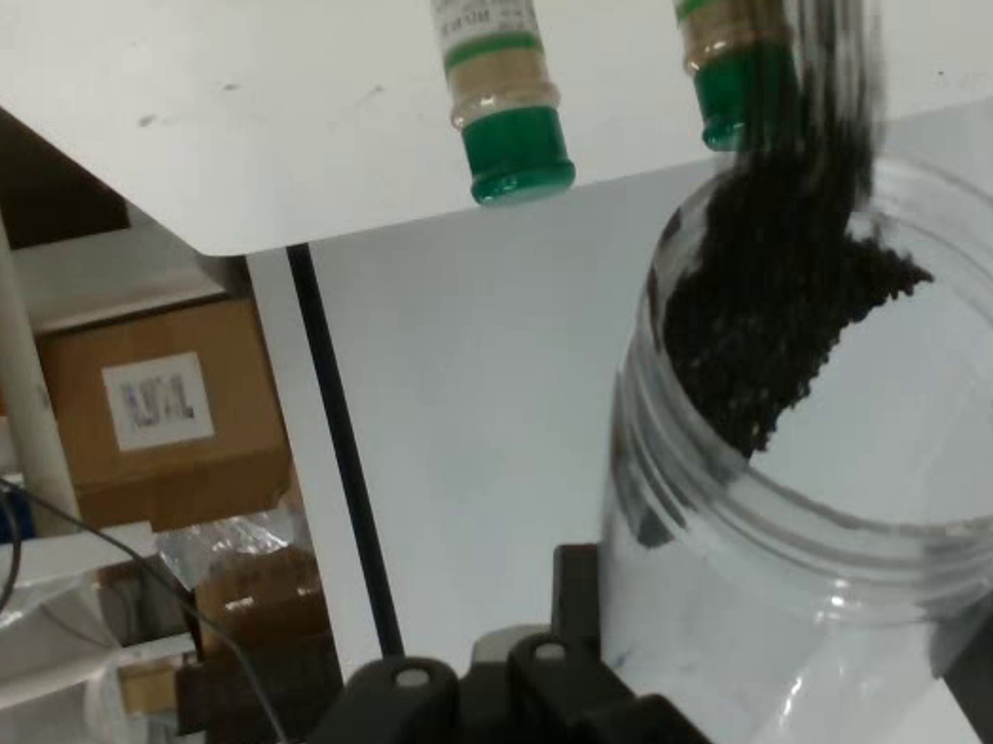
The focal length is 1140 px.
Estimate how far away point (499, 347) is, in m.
1.098
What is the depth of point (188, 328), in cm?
127.2
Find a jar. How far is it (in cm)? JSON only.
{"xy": [503, 89], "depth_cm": 37.3}
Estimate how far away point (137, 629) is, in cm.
311.4
